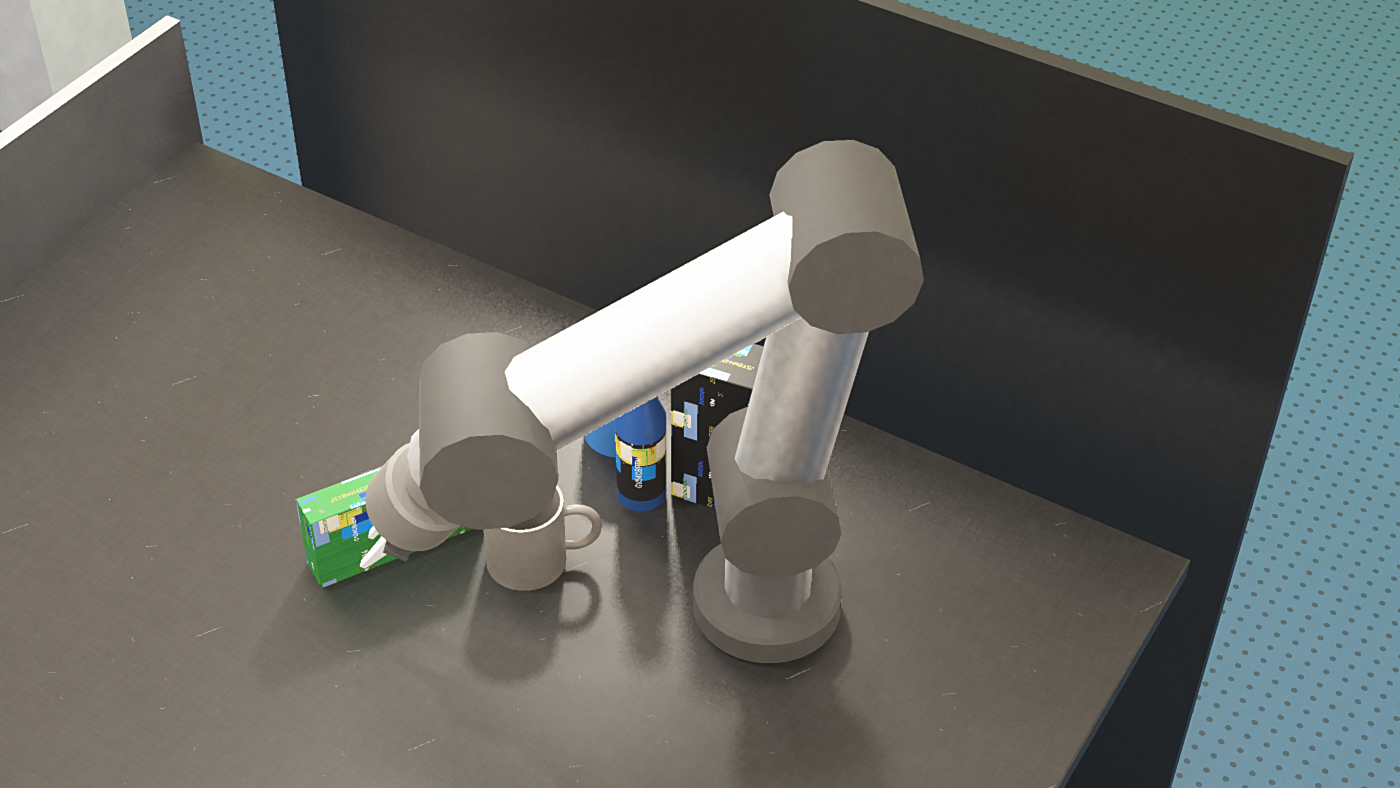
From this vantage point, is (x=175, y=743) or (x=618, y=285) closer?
(x=175, y=743)

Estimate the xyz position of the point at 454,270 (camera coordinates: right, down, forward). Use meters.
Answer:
(-0.283, -0.142, 2.388)

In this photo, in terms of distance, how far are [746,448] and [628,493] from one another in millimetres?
286

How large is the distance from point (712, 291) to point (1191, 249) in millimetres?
648

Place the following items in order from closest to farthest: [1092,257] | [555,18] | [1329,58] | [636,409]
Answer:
[636,409], [1092,257], [555,18], [1329,58]

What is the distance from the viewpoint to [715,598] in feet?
6.539

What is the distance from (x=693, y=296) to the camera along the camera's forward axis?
1663 mm

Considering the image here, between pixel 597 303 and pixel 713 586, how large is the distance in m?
0.720

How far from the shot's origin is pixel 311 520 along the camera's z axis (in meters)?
1.980

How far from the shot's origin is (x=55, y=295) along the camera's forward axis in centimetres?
234.9

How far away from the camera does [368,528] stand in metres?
2.021

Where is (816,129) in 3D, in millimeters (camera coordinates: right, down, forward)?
(127, -288, 2261)

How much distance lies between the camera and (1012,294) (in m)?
2.254

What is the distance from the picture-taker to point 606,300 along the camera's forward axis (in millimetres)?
2629

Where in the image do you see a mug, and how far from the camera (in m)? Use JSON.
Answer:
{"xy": [537, 546], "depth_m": 2.002}

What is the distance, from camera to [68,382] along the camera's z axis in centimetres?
224.8

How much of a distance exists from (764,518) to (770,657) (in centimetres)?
18.4

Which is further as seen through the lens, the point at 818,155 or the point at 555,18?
the point at 555,18
